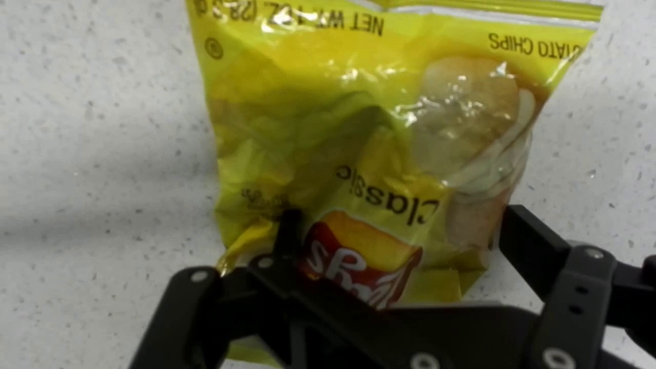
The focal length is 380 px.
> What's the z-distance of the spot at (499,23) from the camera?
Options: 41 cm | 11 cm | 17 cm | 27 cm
11 cm
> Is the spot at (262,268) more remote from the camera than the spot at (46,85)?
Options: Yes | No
No
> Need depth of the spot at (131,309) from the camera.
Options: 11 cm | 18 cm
18 cm
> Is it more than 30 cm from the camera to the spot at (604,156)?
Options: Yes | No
No
